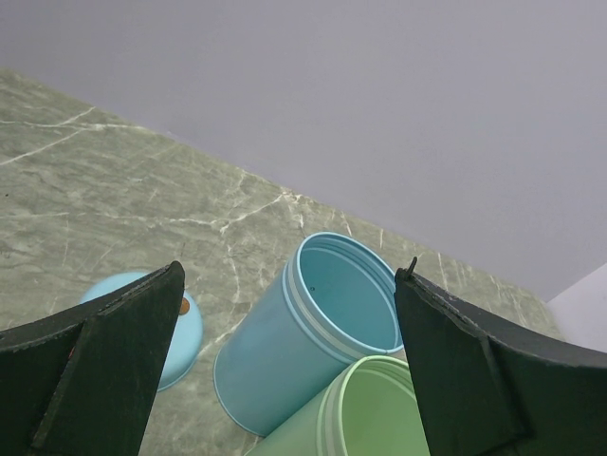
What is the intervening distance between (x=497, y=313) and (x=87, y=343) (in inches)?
30.40

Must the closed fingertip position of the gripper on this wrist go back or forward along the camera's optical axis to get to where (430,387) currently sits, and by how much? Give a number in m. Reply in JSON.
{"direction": "back", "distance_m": 0.042}

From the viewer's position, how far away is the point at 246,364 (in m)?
0.294

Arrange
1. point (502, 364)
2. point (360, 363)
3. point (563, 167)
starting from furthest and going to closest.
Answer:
point (563, 167) > point (360, 363) > point (502, 364)

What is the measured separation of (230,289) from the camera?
417 mm

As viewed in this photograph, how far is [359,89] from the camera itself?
0.532 meters

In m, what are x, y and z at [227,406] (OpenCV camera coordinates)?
(-0.065, 0.152, 0.320)

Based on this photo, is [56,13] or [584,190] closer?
[56,13]

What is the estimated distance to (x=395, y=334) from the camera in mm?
279

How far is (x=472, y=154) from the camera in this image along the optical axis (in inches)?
24.27

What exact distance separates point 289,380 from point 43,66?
19.97 inches

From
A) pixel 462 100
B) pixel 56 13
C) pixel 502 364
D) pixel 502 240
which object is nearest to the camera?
pixel 502 364

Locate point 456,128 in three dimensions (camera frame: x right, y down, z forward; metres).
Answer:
(0.245, -0.161, 0.584)

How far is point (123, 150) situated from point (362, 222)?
40.8cm

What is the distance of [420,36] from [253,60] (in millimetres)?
225

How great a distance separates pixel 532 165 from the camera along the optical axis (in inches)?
25.17

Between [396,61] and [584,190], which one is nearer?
[396,61]

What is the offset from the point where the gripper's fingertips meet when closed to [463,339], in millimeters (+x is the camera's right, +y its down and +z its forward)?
(44, 8, -63)

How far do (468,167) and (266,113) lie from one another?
1.163 ft

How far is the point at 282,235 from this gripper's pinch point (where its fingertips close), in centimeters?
38.4

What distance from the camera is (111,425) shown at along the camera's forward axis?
96 mm

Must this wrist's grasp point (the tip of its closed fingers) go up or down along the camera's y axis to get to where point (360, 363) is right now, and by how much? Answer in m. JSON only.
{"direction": "down", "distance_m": 0.062}

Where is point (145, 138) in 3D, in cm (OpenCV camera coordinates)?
(-22.3, -13.1, 52.5)

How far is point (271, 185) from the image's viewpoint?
0.609 metres

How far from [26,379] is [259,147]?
1.762 ft

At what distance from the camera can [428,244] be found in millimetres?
746
